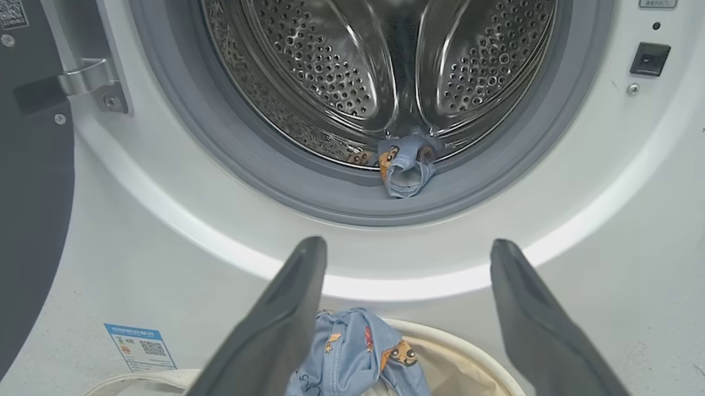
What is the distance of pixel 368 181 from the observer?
1.320ft

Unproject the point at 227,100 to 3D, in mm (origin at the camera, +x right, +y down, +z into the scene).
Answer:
(-107, -84, 380)

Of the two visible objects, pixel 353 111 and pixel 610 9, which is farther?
pixel 353 111

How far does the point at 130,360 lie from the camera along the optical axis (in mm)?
559

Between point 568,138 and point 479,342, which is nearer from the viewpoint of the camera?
point 568,138

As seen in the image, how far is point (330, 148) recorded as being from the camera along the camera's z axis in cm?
41.6

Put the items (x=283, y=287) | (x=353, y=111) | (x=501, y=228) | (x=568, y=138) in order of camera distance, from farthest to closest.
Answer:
(x=353, y=111)
(x=501, y=228)
(x=568, y=138)
(x=283, y=287)

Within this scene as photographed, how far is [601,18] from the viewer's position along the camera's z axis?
251mm

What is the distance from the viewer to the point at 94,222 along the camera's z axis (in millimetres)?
419

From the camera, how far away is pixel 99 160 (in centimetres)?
37.5

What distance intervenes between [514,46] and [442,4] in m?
0.123

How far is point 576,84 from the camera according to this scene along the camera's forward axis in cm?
27.8

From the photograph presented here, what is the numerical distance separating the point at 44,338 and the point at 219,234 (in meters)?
0.483

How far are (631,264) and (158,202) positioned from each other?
1.418 ft

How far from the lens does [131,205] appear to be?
397 millimetres

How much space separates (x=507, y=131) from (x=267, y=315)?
29.9 centimetres

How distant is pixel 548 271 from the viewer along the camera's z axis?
14.00 inches

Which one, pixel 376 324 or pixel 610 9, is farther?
pixel 376 324

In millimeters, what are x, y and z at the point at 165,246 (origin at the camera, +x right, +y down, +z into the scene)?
(-175, 47, 421)

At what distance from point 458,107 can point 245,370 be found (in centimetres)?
63.6

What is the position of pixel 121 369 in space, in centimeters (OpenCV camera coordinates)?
(-29.8, 22.4, 57.8)

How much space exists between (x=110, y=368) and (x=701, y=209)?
700 mm

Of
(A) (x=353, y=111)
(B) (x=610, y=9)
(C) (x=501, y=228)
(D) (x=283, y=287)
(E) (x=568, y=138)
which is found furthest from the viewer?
(A) (x=353, y=111)
